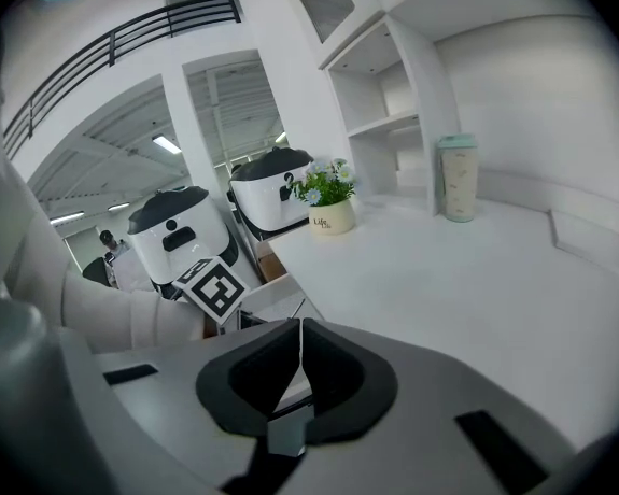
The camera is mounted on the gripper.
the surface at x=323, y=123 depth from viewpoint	85.6 cm
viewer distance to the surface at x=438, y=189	31.3 cm
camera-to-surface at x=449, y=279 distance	19.3 cm
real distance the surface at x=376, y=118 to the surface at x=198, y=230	92.1 cm
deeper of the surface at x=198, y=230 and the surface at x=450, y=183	The surface at x=198, y=230
